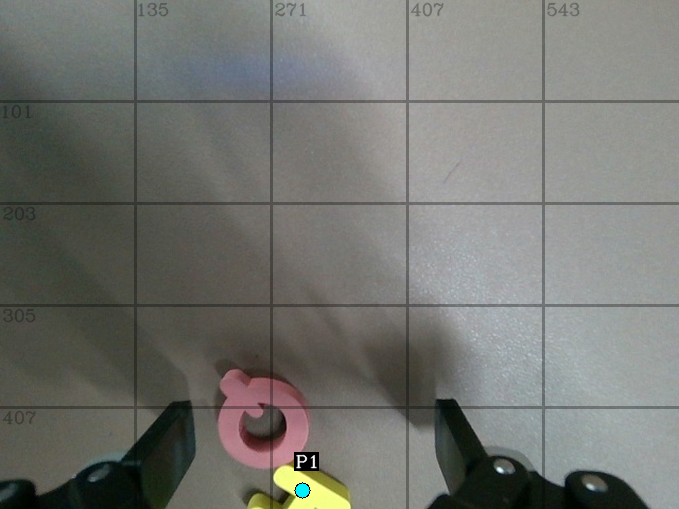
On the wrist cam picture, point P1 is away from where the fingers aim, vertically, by 1.0 inches down.
